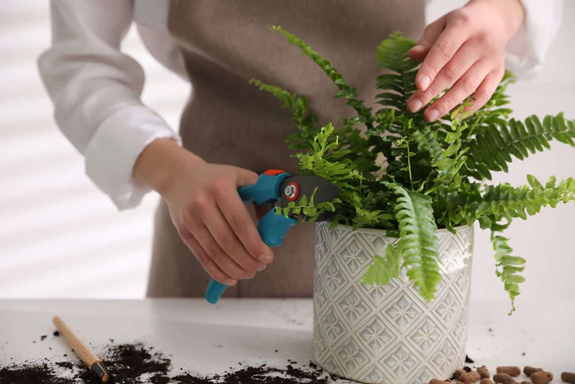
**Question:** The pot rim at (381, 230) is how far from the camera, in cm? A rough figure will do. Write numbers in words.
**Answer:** eighty-eight centimetres

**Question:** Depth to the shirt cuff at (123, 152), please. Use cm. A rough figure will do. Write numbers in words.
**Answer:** one hundred eight centimetres

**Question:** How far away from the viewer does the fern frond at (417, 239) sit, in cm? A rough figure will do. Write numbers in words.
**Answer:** seventy-nine centimetres

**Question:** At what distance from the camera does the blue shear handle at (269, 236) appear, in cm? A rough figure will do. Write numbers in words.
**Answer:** ninety-six centimetres

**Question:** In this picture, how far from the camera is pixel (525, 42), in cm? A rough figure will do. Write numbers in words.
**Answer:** one hundred seventeen centimetres

